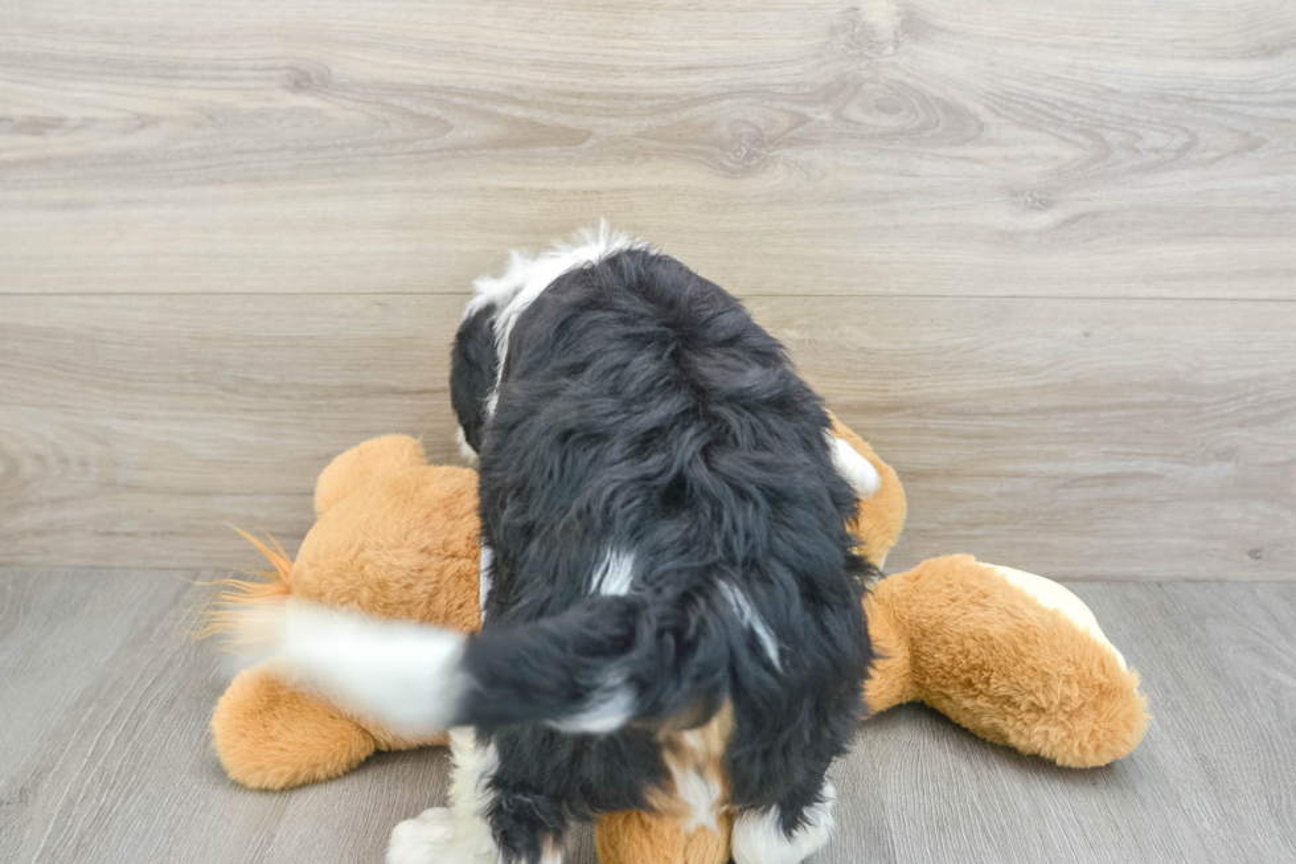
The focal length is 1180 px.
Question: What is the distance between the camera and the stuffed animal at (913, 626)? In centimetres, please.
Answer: 57.5 cm

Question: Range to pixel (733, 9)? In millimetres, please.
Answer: 603 mm

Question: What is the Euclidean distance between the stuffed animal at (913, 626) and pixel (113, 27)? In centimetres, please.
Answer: 51.1 cm

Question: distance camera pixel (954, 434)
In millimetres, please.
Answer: 677 mm

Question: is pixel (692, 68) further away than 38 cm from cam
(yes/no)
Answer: Yes

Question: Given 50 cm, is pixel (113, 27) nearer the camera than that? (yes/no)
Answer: No

